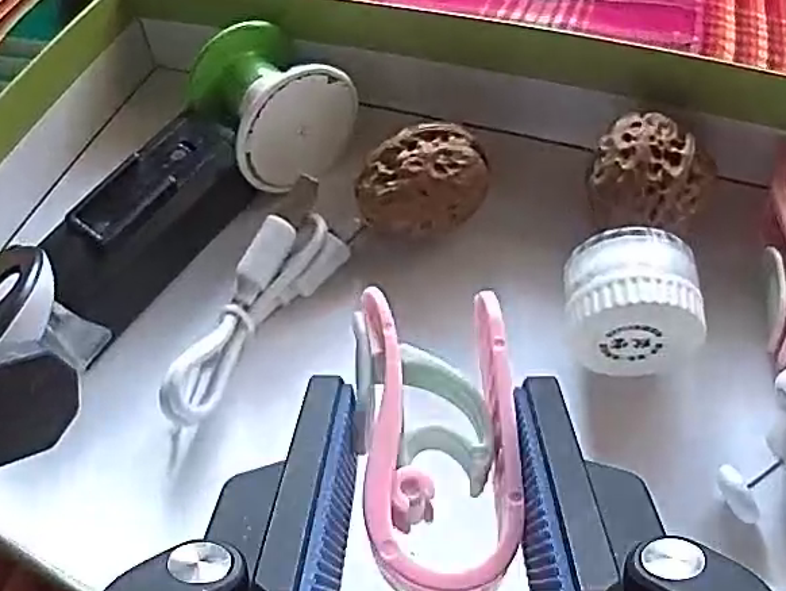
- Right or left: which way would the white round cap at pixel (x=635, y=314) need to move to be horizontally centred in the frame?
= left
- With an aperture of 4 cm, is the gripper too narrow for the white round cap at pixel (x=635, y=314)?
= no
